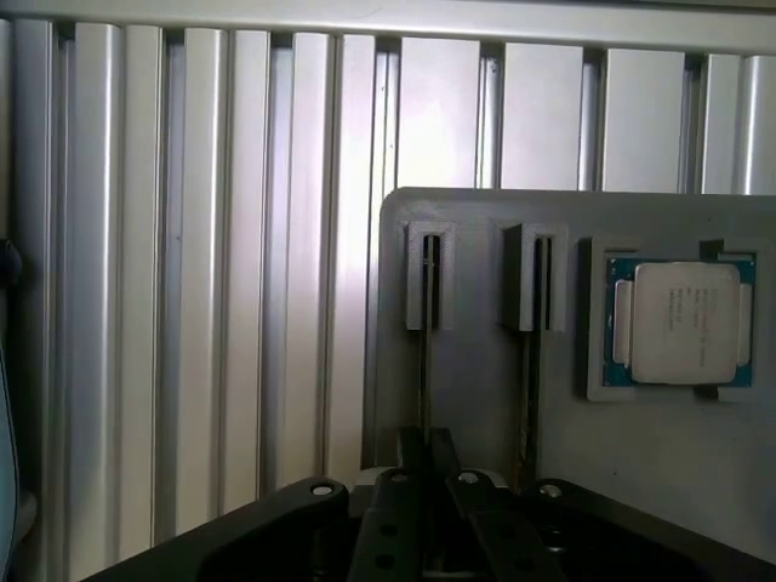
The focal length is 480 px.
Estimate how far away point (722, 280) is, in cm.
16.6
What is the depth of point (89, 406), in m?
0.18
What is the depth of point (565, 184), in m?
0.18
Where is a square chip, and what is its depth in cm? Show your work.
Location: (677, 315)
Edges: (606, 321), (750, 324)
Span in pixels = sqrt((750 - 606)^2 + (324 - 321)^2) = 144 px
Physical span: about 5.2 cm
Depth = focal length * physical span / span in pixels = 480 * 5.2 / 144 = 17.3 cm
